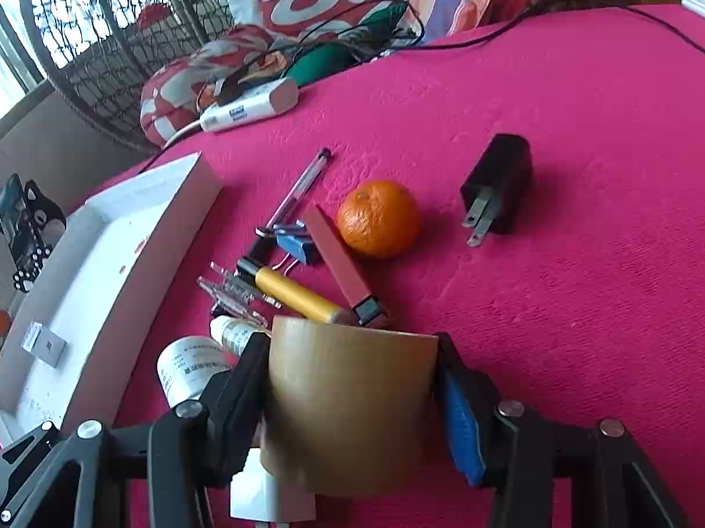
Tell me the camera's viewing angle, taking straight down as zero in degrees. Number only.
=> 44
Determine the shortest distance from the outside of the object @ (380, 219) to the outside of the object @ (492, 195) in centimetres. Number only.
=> 2.2
